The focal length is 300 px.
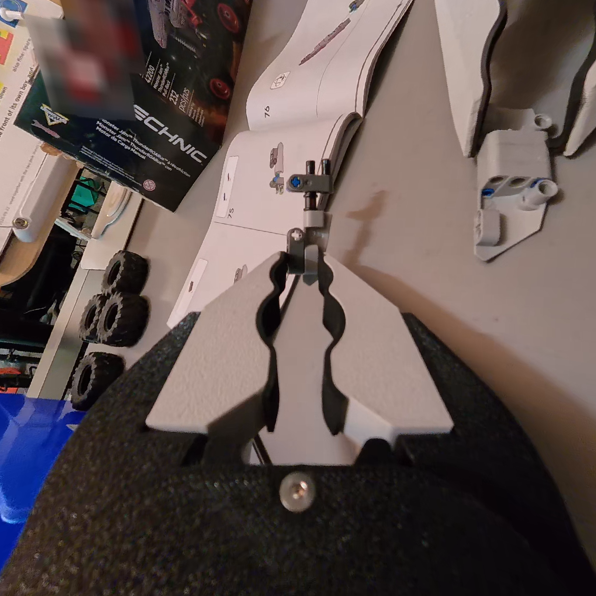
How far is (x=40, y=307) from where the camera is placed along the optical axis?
4.934 feet

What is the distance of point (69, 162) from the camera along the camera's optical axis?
12.23 inches

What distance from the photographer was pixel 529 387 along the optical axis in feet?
0.356

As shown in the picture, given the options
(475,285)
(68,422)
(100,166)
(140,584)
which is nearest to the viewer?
(140,584)

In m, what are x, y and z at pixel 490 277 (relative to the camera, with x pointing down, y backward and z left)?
(-0.009, -0.125, -0.082)

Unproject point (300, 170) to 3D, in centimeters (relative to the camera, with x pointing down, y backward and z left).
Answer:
(-8.8, -20.0, -0.2)

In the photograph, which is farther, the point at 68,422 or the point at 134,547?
the point at 68,422

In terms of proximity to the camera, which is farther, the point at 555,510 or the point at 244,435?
the point at 244,435

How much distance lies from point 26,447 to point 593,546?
24.4 cm

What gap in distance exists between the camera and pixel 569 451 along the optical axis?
9.8cm

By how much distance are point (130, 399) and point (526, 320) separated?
0.135 meters

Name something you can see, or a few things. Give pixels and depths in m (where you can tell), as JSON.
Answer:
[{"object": "grey table", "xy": [444, 316], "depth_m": 0.132}, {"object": "open instruction booklet", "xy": [291, 94], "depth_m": 0.230}, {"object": "small grey axle assembly", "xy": [308, 209], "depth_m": 0.147}, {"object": "black set box", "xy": [145, 79]}]

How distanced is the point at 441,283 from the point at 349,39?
0.204m

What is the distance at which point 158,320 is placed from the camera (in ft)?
0.949

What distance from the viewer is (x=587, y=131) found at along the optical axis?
0.354 ft

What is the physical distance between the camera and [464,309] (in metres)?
0.128

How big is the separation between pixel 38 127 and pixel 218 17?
0.733 ft

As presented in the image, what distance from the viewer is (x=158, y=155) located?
29.0 centimetres
